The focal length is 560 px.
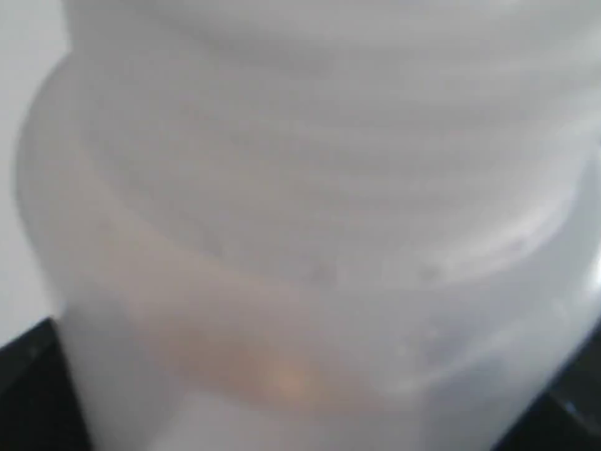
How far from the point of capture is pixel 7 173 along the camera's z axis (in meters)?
0.39

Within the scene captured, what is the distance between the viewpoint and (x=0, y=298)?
0.35 m

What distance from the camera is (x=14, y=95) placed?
0.42 metres

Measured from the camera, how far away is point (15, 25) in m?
0.45

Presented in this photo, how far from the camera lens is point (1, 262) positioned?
1.173 feet
